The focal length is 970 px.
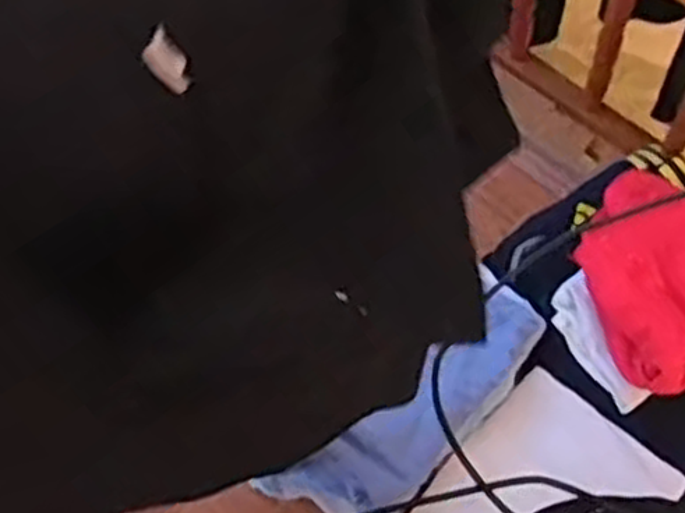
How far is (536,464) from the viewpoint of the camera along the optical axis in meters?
0.863

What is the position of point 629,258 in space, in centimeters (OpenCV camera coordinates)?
(26.4, 0.2, 85.6)

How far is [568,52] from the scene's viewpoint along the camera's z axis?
1.551 m

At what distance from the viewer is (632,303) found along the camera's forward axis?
0.861 meters

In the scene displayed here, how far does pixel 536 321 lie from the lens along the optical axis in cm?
94.6

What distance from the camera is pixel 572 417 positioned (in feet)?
3.009

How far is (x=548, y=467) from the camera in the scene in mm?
869

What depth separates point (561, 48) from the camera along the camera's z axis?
5.103 feet

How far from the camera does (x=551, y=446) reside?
0.885m

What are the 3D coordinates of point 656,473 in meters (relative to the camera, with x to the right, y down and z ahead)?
(0.298, 0.205, 0.875)

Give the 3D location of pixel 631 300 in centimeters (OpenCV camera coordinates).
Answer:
(26.7, 4.1, 86.1)

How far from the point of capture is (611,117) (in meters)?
1.096
